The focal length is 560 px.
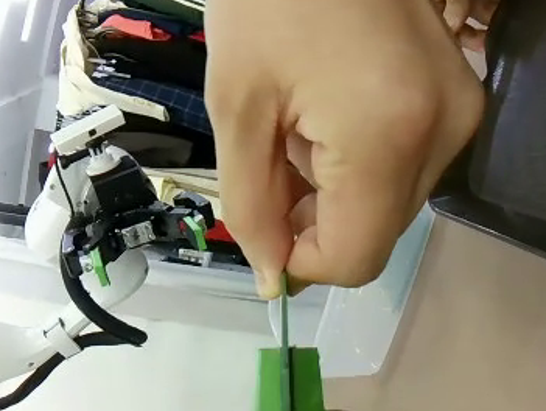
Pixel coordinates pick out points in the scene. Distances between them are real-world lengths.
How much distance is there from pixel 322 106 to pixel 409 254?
1.456ft

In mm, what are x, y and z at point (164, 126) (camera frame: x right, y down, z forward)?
(-341, -247, 1731)

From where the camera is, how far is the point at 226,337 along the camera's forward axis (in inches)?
73.91

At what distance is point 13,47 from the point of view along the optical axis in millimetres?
4476

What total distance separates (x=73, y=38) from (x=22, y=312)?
889 millimetres

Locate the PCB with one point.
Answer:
(283, 319)

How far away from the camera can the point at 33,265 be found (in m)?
1.92

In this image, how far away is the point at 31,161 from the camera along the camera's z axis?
18.944 ft

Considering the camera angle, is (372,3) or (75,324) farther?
(75,324)

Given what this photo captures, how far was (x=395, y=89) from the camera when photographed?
157mm

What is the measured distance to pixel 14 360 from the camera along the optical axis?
691 mm

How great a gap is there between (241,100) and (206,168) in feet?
5.50

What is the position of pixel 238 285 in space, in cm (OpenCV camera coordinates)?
(-13.8, 32.2, 225.0)

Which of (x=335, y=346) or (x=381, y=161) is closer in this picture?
(x=381, y=161)

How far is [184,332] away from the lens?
183.8cm

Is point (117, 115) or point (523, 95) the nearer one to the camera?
point (523, 95)

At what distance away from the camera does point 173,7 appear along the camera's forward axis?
5.093 ft

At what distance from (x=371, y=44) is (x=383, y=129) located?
0.084 feet
